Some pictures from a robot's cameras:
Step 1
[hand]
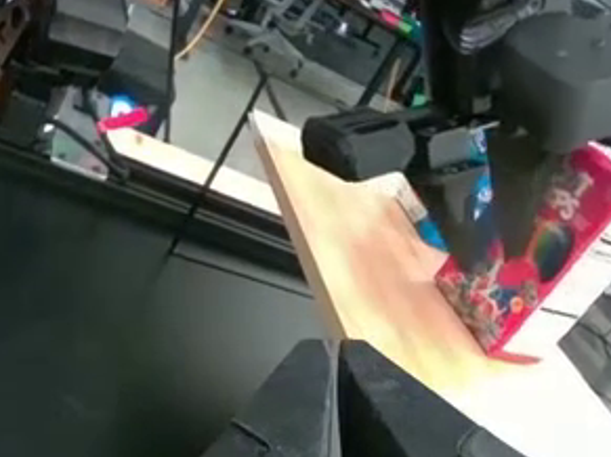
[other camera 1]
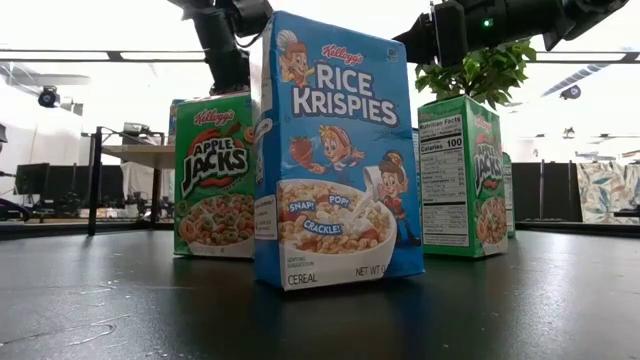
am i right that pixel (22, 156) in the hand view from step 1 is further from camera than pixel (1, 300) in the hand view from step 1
yes
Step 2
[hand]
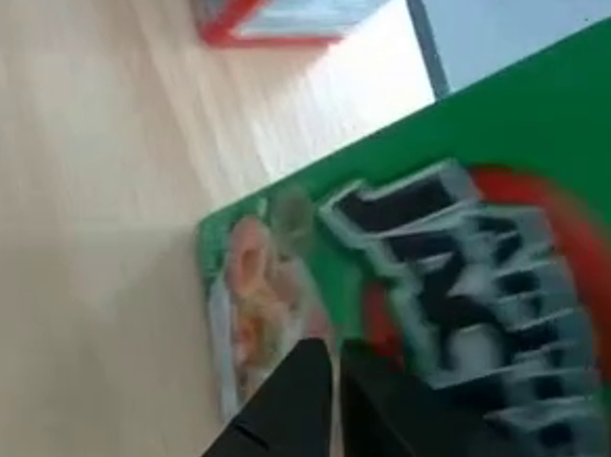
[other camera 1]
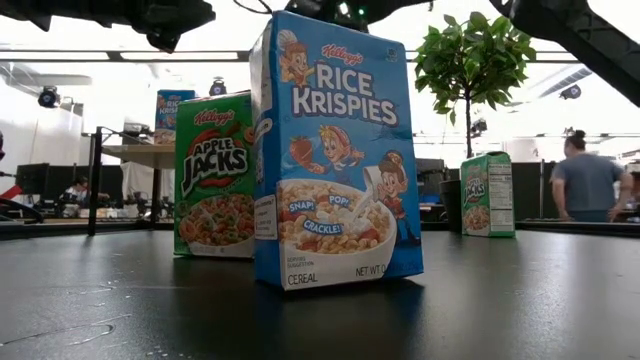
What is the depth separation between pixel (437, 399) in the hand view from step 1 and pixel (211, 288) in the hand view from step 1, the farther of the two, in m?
0.50
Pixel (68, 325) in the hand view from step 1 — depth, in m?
0.45
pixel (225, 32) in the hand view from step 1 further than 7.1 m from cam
no
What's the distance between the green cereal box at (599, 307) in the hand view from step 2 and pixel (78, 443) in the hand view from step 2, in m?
0.10
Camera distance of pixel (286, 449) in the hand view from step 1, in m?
0.07
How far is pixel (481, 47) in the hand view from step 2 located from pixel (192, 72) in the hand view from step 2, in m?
1.72
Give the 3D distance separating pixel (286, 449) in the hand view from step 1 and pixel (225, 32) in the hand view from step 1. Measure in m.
4.54
